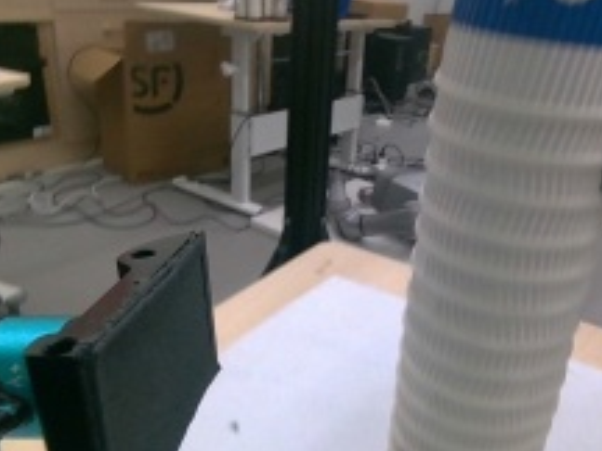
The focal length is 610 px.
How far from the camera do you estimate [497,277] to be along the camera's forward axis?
0.23 m

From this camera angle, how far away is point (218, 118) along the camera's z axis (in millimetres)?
2744

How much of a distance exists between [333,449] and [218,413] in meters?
0.10

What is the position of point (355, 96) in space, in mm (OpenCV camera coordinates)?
(257, -588, 2793)

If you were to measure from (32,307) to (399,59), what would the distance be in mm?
2911

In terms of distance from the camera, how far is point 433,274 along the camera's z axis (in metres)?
0.25

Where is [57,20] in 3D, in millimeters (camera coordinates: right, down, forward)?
(-953, -810, 2609)

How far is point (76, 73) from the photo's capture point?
2.62 metres

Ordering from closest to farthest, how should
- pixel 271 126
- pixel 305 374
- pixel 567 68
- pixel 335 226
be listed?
pixel 567 68
pixel 305 374
pixel 335 226
pixel 271 126

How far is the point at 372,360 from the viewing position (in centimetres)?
56.0

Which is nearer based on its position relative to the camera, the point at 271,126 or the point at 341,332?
the point at 341,332

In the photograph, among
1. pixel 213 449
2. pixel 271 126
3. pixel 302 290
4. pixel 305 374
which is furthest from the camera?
pixel 271 126

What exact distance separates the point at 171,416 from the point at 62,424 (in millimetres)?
20

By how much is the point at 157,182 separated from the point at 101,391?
2.69m

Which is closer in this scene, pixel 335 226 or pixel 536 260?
pixel 536 260

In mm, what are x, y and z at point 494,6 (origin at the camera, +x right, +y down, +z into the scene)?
(64, -72, 195)

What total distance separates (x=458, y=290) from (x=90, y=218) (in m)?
2.24

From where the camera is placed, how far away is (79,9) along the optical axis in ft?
8.74

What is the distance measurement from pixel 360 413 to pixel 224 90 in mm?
2366

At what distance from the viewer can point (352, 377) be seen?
1.759 ft

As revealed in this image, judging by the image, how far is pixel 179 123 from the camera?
266.4 cm

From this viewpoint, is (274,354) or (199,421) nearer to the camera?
(199,421)

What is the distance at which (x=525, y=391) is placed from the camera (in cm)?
24.5
